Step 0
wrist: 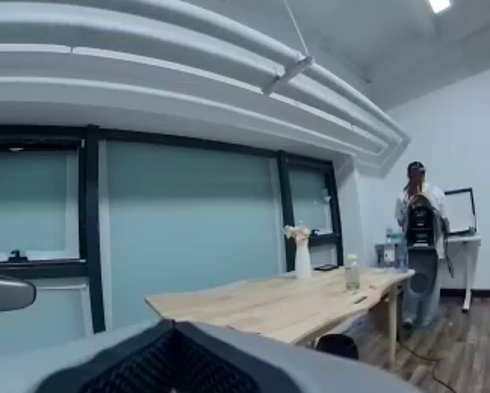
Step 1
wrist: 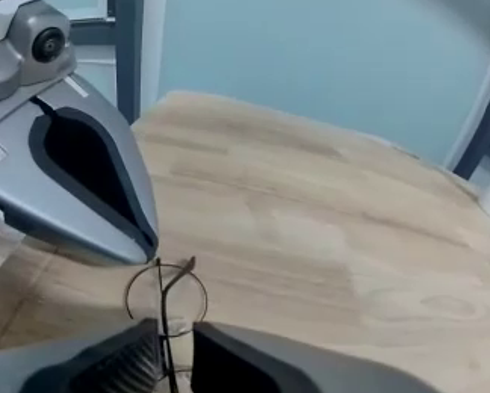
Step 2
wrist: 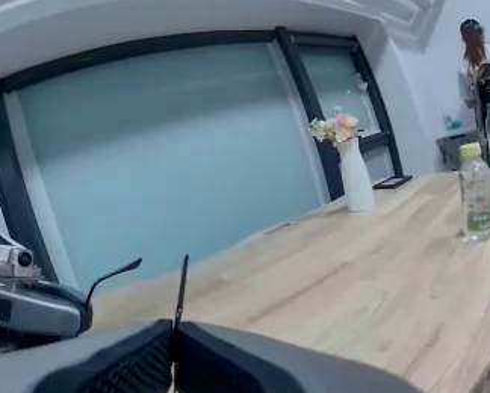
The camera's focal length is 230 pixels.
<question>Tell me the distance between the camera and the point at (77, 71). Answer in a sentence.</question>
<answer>Relative to the camera, the point at (77, 71) sits at a depth of 2.9 ft.</answer>
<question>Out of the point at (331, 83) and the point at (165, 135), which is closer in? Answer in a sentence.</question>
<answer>The point at (331, 83) and the point at (165, 135) differ in depth, and the closer of them is the point at (165, 135).</answer>
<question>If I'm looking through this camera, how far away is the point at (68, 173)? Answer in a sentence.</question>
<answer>The distance from the camera to the point at (68, 173) comes out to 2.8 ft.</answer>
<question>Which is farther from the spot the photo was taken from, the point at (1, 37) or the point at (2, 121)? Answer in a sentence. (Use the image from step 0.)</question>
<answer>Out of the point at (1, 37) and the point at (2, 121), the one further from the camera is the point at (2, 121).</answer>
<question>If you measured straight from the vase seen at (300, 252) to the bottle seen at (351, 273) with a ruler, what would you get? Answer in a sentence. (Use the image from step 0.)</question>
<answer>A string stretched from the vase seen at (300, 252) to the bottle seen at (351, 273) would measure 1.5 ft.</answer>
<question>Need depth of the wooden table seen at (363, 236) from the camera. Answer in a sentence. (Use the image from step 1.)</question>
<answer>From the lens, the wooden table seen at (363, 236) is about 0.9 ft away.</answer>
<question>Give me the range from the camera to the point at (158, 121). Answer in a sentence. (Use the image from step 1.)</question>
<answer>Relative to the camera, the point at (158, 121) sits at a depth of 1.3 ft.</answer>
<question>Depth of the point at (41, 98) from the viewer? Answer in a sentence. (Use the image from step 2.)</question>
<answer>Seen from the camera, the point at (41, 98) lies at a depth of 2.6 ft.</answer>
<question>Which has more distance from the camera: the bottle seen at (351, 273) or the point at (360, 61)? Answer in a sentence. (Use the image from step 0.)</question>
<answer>Comparing how far the point at (360, 61) and the bottle seen at (351, 273) are from the camera, the farther is the point at (360, 61).</answer>
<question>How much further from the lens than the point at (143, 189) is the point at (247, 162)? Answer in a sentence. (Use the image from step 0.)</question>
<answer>The depth gap between the point at (143, 189) and the farther point at (247, 162) is 2.2 ft.</answer>
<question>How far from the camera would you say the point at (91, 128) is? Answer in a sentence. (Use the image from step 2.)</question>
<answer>The estimated depth of the point at (91, 128) from the camera is 3.0 ft.</answer>
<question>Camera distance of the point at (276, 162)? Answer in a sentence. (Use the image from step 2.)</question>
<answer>The photo places the point at (276, 162) at a depth of 4.6 ft.</answer>
